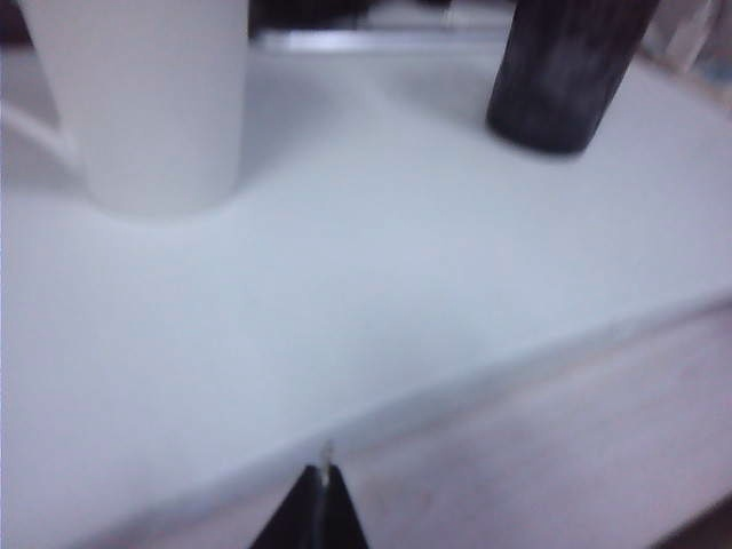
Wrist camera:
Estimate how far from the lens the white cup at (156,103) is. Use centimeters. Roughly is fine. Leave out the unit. 19
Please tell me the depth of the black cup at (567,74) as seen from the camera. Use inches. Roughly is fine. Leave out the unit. 12
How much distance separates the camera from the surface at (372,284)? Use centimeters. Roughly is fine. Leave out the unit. 22
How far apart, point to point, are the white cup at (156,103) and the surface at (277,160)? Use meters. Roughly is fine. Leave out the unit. 0.09
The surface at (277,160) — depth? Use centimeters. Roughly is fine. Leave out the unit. 28
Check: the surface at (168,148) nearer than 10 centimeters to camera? No
